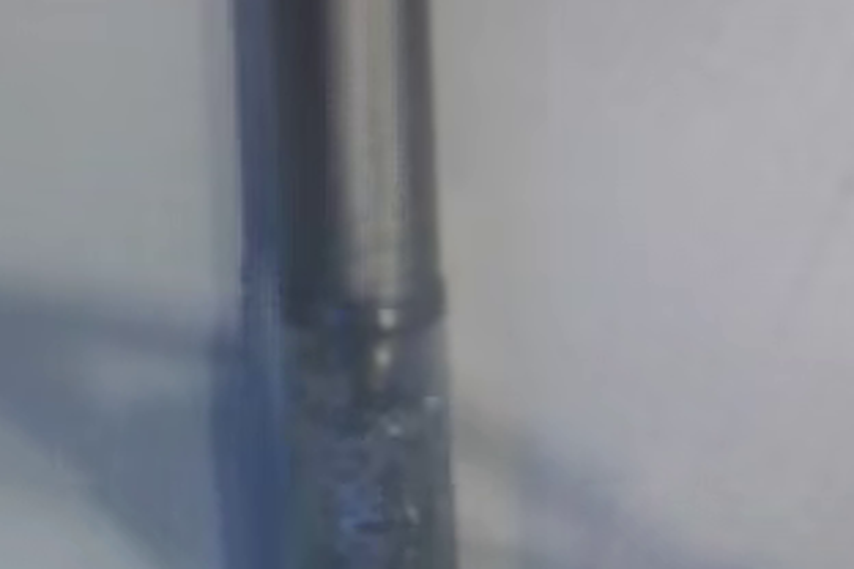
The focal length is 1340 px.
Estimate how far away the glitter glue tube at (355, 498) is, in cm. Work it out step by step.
True span ≈ 1.4 cm
Edge pixels: (288, 501), (449, 495)
Span in the image = √((449 - 288)² + (501 - 495)²) = 161 px
Depth = focal length × true span / span in the image = 1340 × 1.4 / 161 = 11.7 cm
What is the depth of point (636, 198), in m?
0.115
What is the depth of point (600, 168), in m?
0.114
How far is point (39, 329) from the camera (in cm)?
11.5
